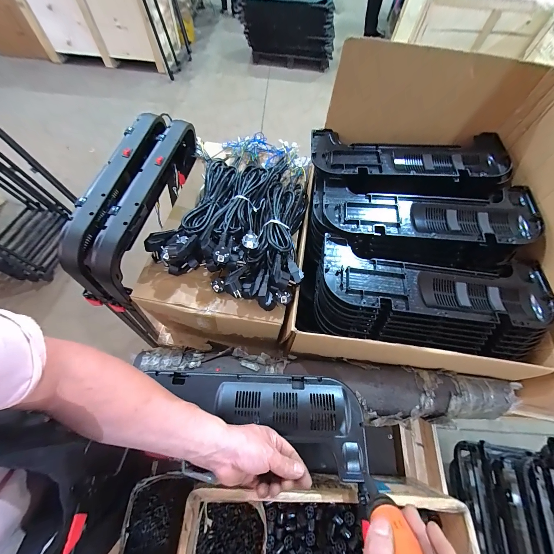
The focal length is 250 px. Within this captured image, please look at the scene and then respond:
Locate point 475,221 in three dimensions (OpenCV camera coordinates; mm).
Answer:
(452, -126, 572)

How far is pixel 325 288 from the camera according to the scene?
20.94 inches

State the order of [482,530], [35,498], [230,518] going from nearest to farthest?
[35,498] < [230,518] < [482,530]

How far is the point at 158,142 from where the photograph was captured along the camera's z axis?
0.61 meters

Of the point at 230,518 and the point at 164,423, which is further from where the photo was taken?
the point at 230,518

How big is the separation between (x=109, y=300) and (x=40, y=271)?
132.6cm

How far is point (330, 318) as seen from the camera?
0.54 meters

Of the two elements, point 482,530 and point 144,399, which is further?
point 482,530

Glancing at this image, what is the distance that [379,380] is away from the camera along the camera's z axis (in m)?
0.55

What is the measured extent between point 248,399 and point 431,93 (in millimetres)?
813

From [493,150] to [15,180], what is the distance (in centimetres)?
237.2

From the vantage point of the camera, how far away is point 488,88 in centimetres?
58.3

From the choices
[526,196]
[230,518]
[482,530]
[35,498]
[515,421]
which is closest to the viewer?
[35,498]

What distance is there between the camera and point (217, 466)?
358 millimetres

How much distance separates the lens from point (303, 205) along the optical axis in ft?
2.15

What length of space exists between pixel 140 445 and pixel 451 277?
0.64 meters

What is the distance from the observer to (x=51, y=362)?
31.1cm

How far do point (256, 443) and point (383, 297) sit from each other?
34.6 cm

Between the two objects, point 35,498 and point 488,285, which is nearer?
point 35,498

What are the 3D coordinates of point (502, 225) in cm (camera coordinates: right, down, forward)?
(50.7, -11.5, 56.4)

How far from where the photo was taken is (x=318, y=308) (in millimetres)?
579

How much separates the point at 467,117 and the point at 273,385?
0.81 meters

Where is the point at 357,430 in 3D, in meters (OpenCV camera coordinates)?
(0.148, 0.283, 0.463)
